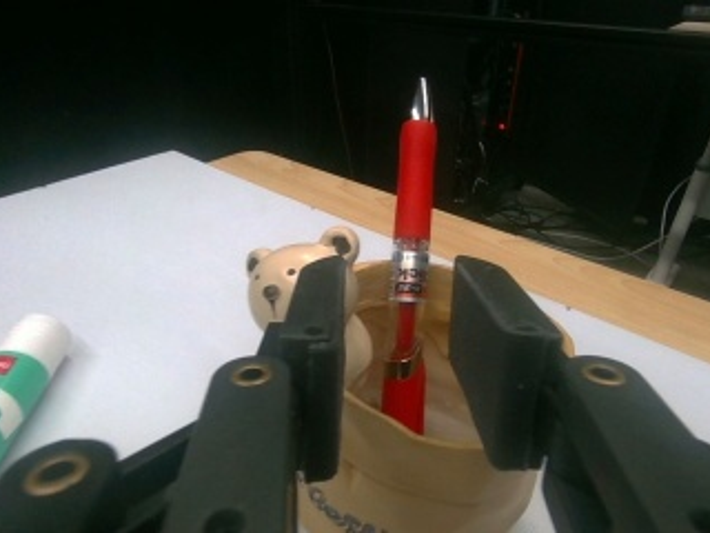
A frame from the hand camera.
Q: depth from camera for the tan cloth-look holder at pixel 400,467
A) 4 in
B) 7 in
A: A
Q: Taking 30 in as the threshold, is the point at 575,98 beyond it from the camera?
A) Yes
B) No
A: A
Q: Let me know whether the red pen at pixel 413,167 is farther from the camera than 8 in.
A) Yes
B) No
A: B
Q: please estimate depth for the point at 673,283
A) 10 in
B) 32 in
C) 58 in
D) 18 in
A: C
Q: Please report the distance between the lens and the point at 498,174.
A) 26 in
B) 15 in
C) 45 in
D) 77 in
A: D
